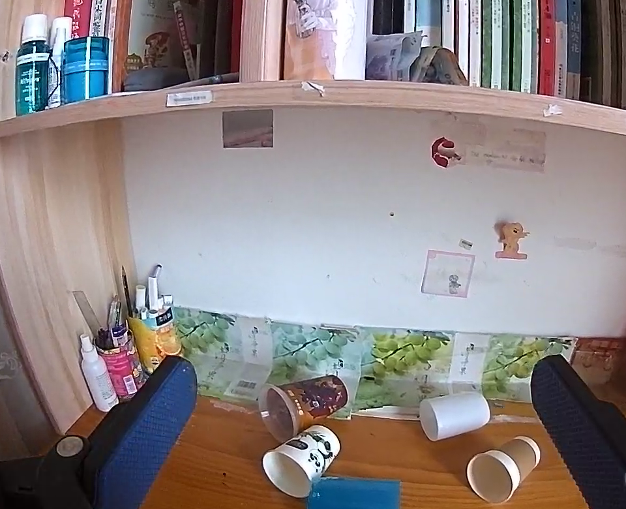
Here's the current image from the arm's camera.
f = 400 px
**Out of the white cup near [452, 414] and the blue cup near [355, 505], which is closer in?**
Pretty sure it's the blue cup.

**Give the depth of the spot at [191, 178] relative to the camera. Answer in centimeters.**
61.9 centimeters, roughly.

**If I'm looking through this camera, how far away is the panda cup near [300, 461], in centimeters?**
Around 41.9 centimeters.

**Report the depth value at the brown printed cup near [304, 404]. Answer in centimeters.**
Approximately 51.7 centimeters.

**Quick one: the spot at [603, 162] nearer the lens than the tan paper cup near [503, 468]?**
no

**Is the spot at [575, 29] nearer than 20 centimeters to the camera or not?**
no

